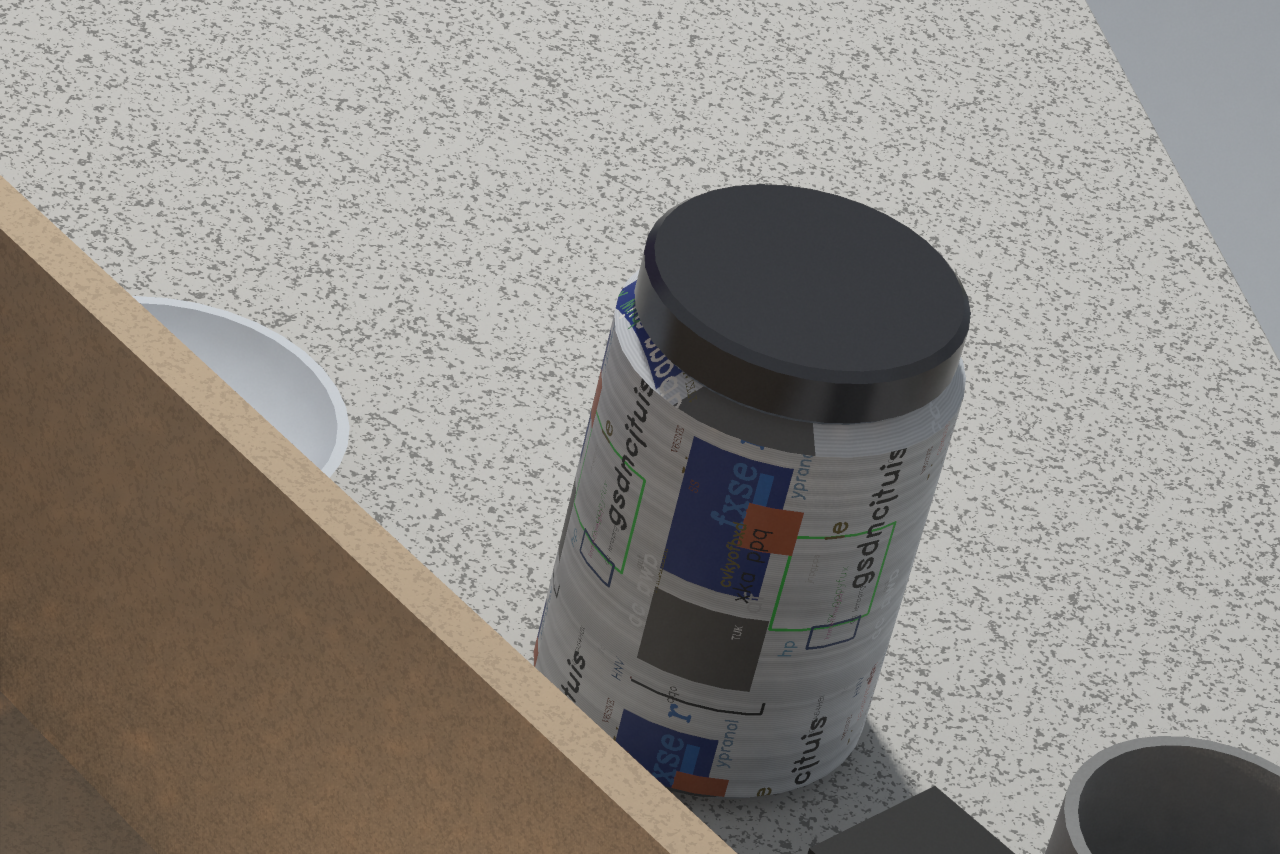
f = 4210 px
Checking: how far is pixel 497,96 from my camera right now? Roughly 123.0cm.
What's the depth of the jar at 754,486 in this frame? Roughly 93.8cm.
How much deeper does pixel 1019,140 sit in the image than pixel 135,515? Roughly 35.9cm.
